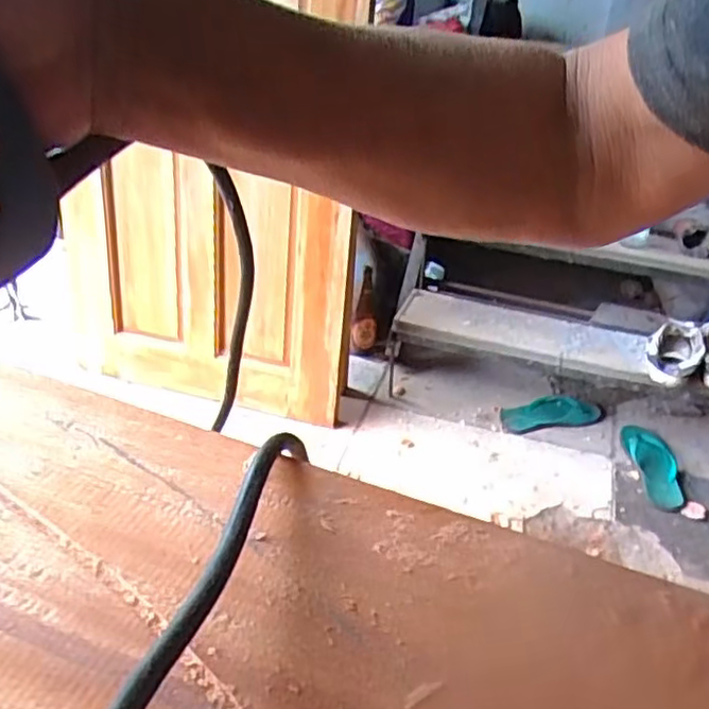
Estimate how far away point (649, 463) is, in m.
1.597
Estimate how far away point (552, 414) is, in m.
1.735
